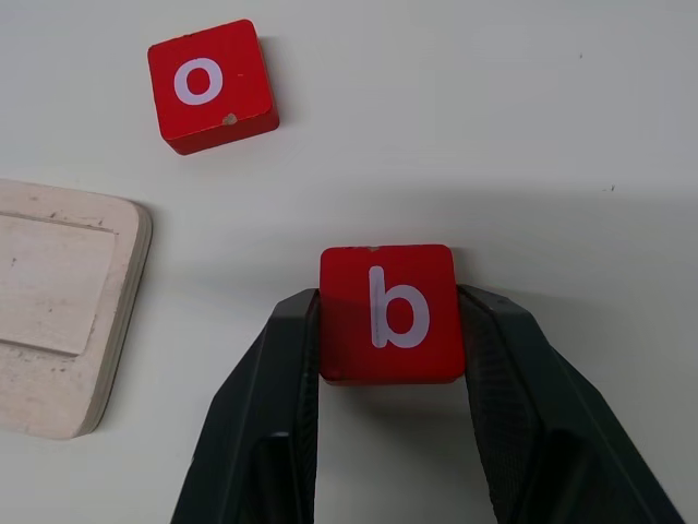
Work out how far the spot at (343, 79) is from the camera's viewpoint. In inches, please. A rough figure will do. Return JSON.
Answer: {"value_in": 5}
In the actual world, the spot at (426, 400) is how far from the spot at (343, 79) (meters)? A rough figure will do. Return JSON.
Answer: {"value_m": 0.09}
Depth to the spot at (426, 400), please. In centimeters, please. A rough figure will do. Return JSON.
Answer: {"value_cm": 10}
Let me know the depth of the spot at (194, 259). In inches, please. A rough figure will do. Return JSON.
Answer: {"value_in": 5}
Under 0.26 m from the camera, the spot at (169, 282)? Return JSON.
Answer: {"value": true}
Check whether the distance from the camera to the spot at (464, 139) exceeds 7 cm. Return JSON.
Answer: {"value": true}
